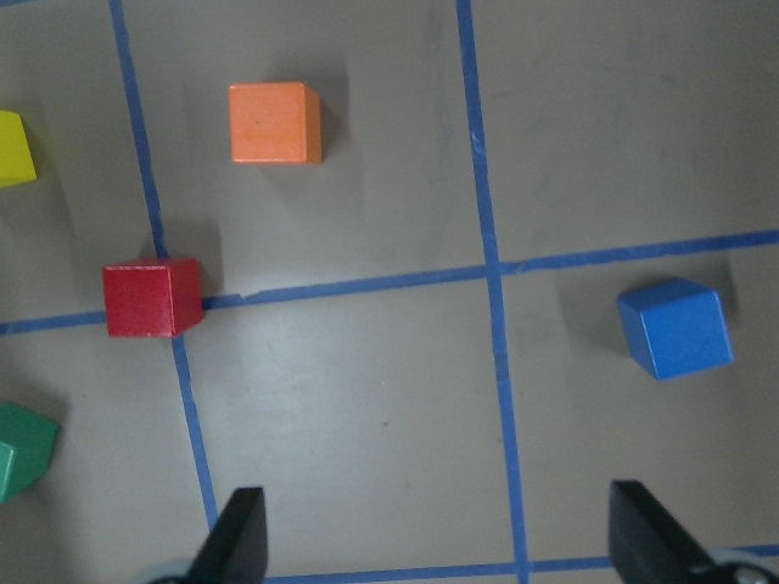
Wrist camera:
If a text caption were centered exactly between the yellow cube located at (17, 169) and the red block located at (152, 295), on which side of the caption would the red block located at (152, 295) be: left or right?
Right
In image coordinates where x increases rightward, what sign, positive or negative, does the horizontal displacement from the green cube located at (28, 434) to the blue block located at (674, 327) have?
Positive
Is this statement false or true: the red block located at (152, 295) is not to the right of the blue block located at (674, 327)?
True
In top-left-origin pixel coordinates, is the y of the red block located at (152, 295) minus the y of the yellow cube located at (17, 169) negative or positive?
Positive
